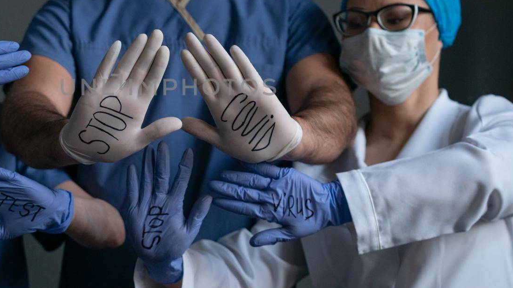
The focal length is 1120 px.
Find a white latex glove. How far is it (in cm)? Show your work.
Position in the image: (119, 104)
Edges: (83, 162), (162, 35)
Size in the image = √((162 − 83)² + (162 − 35)²) = 150 px
Real size ≈ 19.0 cm
Distance = focal length × real size / size in the image = 1120 × 19.0 / 150 = 141.9 cm
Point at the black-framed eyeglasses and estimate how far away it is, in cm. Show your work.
Position in the image: (382, 16)
Edges: (333, 24), (431, 11)
Size in the image = √((431 − 333)² + (24 − 11)²) = 99 px
Real size ≈ 14.6 cm
Distance = focal length × real size / size in the image = 1120 × 14.6 / 99 = 165.2 cm
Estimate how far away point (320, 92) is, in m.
1.620
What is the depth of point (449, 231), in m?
1.535
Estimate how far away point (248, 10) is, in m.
1.738
